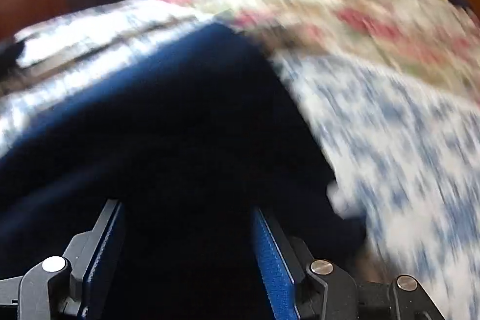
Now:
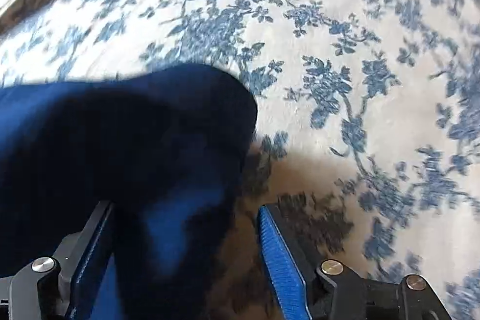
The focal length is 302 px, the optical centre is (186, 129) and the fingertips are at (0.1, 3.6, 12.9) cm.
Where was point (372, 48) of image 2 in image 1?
[400, 181]
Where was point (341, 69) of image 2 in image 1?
[377, 192]
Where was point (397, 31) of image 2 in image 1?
[419, 171]
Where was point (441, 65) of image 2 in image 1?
[443, 199]
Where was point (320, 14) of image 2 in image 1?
[369, 149]
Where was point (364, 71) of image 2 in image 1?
[391, 196]
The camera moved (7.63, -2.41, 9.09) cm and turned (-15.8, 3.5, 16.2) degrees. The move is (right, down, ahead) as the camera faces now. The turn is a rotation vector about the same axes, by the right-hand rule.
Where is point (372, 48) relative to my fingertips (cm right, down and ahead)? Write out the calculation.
Same point in image 1: (400, 181)
Lens distortion: too large to triangulate
Depth ≈ 19.5 cm
Right of the camera ≈ 14.4 cm
Down from the camera ≈ -6.3 cm
Offset = (right, down, depth) - fingertips = (14.4, -6.3, 19.5) - (0.1, 3.6, 12.9) = (14.3, -9.9, 6.6) cm
Between the fingers? no
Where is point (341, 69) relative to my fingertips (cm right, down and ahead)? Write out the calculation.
Same point in image 1: (377, 192)
Lens distortion: too large to triangulate
Depth ≈ 18.9 cm
Right of the camera ≈ 10.9 cm
Down from the camera ≈ -4.2 cm
Offset = (right, down, depth) - fingertips = (10.9, -4.2, 18.9) - (0.1, 3.6, 12.9) = (10.8, -7.8, 6.0) cm
Between the fingers? no
